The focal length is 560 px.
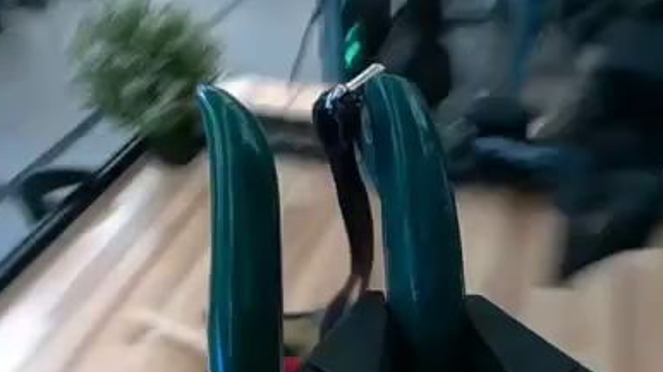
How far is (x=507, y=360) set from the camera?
73 mm

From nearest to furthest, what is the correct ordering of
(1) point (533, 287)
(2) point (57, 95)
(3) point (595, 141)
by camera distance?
(3) point (595, 141)
(1) point (533, 287)
(2) point (57, 95)

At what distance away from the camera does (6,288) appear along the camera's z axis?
61.8 centimetres

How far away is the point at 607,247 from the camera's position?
28.1cm

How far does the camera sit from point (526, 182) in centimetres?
67.0

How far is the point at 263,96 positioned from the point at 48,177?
0.329 metres

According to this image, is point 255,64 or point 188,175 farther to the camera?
point 255,64

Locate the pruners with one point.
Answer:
(354, 199)

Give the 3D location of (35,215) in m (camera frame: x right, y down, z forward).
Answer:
(-0.361, 0.037, 0.702)

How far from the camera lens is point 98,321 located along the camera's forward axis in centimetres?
57.4

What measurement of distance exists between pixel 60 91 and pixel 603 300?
8.875 feet

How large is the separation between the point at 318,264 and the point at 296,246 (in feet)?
0.133

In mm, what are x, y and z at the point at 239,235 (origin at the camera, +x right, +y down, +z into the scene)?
(-16, 9, 96)

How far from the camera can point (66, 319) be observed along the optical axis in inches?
22.82

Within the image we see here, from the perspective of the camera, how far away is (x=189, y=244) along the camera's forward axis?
25.78 inches

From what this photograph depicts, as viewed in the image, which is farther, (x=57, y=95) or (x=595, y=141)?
(x=57, y=95)

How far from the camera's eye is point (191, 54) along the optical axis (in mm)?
661

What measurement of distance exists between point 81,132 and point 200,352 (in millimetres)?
2137
